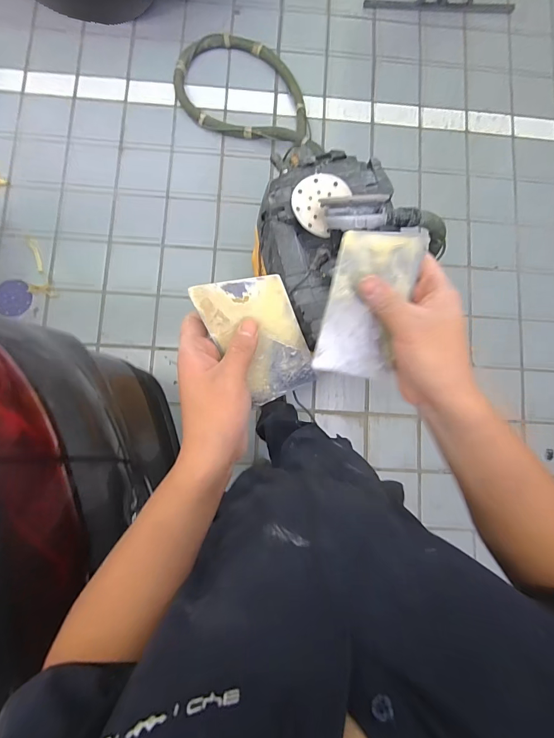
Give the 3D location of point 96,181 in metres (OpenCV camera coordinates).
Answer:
(-0.758, -0.786, 1.523)

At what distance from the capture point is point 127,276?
147.3 centimetres

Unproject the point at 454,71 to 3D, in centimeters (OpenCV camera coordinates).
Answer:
(79.8, -133.4, 162.6)

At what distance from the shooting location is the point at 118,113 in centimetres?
156.1

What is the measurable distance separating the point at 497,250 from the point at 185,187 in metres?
1.343

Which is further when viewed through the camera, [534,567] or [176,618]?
[534,567]

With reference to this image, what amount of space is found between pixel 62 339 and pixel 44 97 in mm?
1539

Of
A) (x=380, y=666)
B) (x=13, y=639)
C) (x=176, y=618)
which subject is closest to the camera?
(x=380, y=666)

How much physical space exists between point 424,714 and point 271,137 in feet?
5.858

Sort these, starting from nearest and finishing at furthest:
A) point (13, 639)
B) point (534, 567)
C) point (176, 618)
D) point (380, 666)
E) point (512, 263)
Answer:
point (380, 666)
point (176, 618)
point (534, 567)
point (13, 639)
point (512, 263)

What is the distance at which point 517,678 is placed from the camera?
184mm

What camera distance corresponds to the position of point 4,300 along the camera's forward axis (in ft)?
4.685

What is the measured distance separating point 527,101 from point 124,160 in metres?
1.814

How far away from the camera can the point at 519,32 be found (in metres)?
1.651

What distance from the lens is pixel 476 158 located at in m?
1.581

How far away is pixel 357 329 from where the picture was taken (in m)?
0.308

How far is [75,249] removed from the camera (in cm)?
147.5

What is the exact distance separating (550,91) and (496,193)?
0.572m

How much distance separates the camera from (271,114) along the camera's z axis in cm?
157.4

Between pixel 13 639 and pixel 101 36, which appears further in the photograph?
pixel 101 36

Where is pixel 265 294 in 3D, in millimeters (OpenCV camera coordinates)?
(-9, -63, 309)

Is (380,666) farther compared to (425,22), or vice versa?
(425,22)

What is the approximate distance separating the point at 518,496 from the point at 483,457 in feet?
0.137
